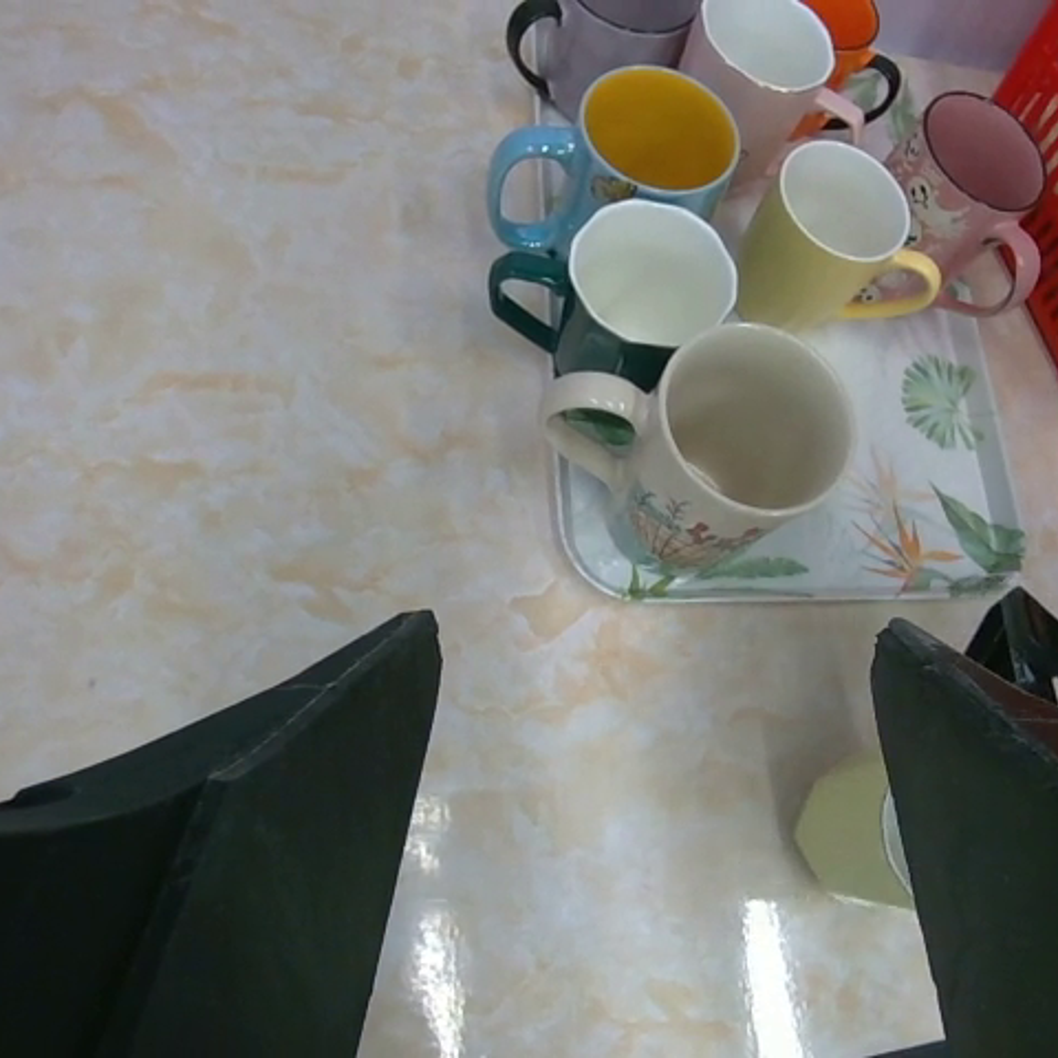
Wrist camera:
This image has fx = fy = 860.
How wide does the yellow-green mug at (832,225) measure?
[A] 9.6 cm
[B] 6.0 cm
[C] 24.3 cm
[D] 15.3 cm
A
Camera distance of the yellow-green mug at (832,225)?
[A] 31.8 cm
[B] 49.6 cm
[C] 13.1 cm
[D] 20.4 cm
B
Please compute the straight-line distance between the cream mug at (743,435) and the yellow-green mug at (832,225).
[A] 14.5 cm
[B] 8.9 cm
A
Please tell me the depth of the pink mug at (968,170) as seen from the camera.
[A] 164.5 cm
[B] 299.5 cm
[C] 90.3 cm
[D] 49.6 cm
D
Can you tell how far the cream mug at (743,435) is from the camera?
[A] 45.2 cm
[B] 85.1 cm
A
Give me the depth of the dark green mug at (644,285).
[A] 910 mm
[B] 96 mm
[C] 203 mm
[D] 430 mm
D
